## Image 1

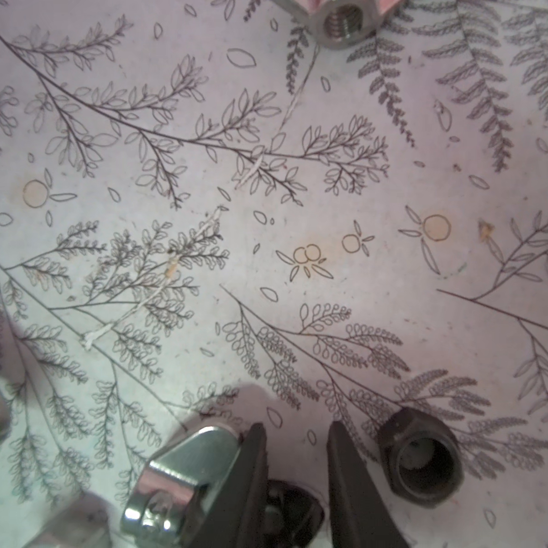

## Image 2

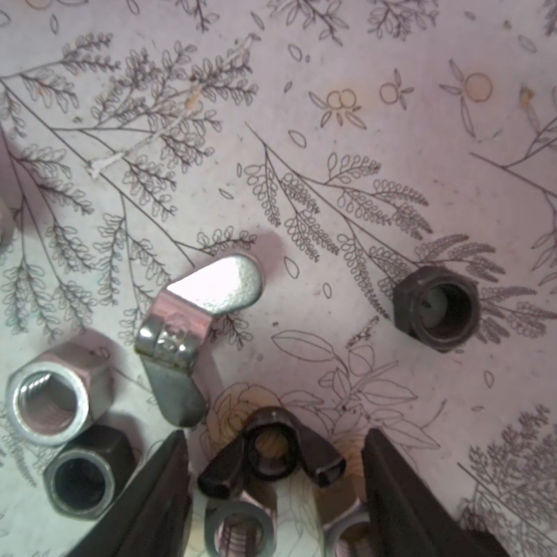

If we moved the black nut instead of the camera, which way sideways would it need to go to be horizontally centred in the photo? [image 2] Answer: right
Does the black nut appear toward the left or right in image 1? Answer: right
